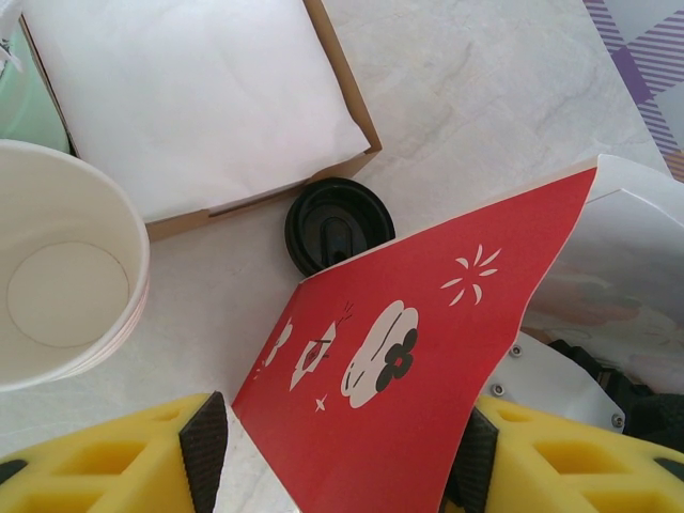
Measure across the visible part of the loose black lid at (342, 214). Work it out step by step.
Actual size ≈ 8.9 cm
Opposite edges: (285, 241), (379, 198)
Apparent size = √((379 − 285)² + (241 − 198)²) = 103 px
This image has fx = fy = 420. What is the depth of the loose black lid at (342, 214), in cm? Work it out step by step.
Distance from the camera = focal length × actual size ÷ apparent size = 420 × 8.9 ÷ 103 = 36.3 cm
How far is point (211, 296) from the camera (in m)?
0.317
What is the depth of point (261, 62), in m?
0.324
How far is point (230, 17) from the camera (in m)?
0.322
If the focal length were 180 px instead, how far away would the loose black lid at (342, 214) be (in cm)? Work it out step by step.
Distance from the camera = focal length × actual size ÷ apparent size = 180 × 8.9 ÷ 103 = 15.6 cm
